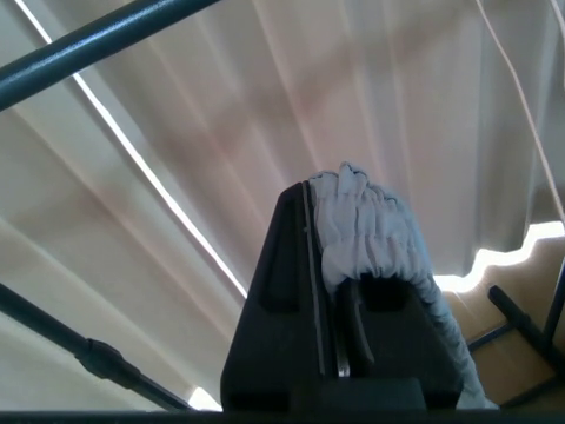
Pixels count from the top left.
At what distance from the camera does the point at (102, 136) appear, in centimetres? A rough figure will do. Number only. 57
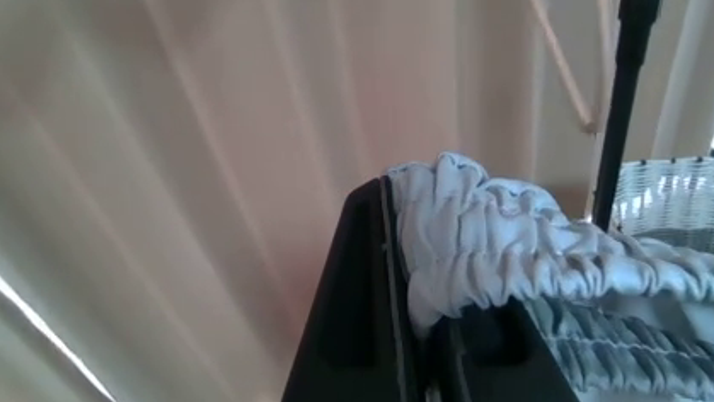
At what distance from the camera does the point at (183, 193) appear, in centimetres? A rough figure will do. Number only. 68
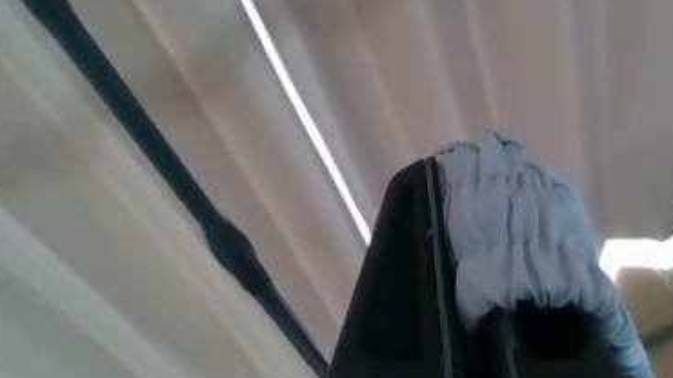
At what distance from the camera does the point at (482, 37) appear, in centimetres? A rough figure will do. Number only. 84
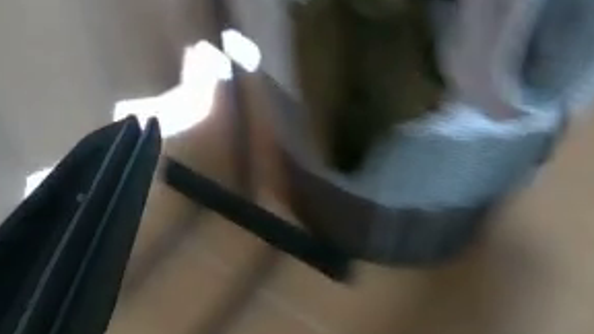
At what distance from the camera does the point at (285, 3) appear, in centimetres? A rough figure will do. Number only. 72
